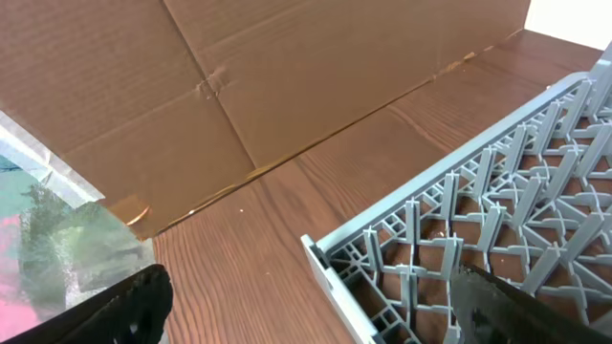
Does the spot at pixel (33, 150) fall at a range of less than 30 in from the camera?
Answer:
Yes.
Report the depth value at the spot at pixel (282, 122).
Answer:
Maybe 48.7 cm.
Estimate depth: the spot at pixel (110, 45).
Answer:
About 33.0 cm from the camera.
